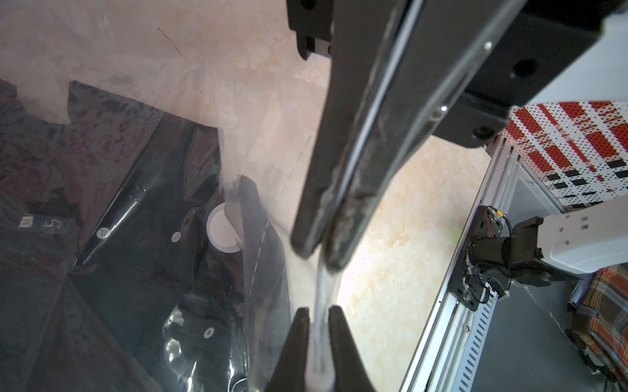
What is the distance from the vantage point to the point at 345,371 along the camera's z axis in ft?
0.203

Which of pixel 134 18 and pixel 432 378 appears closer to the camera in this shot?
pixel 134 18

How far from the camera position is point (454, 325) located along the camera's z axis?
39.8cm

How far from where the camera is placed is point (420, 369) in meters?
0.359

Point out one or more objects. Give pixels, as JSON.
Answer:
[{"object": "dark folded shirt", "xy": [136, 237]}]

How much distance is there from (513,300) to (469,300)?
13.3cm

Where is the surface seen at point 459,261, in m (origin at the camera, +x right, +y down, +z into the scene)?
(0.276, 0.124, 0.424)

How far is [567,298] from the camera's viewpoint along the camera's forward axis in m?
0.504

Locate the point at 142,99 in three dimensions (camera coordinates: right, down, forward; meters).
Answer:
(-0.232, -0.118, 0.292)

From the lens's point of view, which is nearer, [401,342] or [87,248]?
[87,248]

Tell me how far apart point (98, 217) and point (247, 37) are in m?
0.318

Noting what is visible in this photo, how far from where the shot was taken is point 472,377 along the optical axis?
388mm

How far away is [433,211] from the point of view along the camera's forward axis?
43.3 cm

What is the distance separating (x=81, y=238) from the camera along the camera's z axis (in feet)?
0.723

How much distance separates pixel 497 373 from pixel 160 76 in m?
0.731

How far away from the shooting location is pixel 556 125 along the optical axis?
0.478m

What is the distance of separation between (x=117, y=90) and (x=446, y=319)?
0.607 meters
